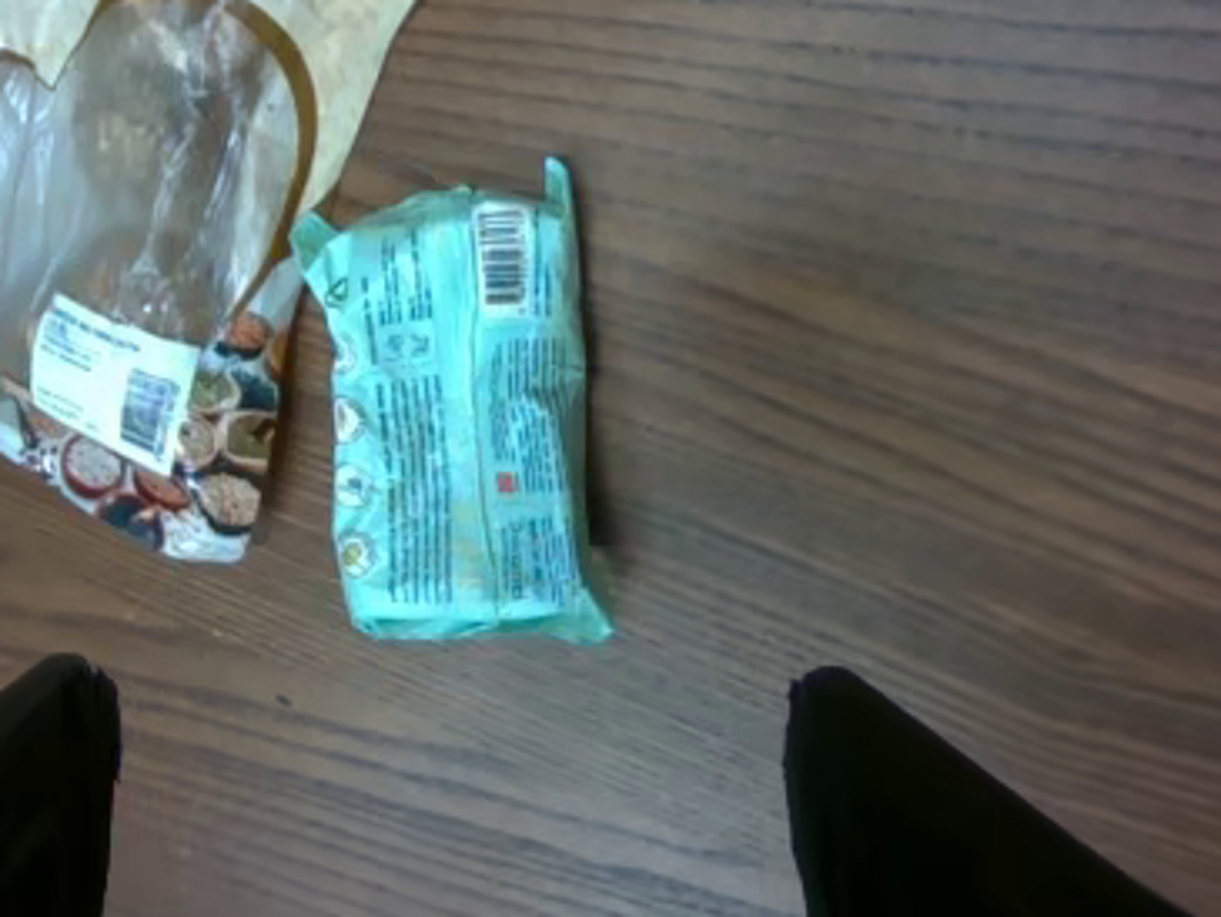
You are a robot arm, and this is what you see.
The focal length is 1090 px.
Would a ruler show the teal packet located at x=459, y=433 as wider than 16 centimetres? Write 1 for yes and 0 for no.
0
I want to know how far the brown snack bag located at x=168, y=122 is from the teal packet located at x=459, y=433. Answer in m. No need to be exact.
I get 0.11 metres.
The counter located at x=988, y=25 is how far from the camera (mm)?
The camera is 254 millimetres from the counter located at x=988, y=25.
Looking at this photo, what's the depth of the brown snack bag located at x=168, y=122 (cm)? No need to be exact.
The depth is 29 centimetres.
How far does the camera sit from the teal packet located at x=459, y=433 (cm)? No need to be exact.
The teal packet located at x=459, y=433 sits about 29 centimetres away.
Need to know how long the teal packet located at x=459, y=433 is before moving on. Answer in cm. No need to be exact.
It measures roughly 12 centimetres.
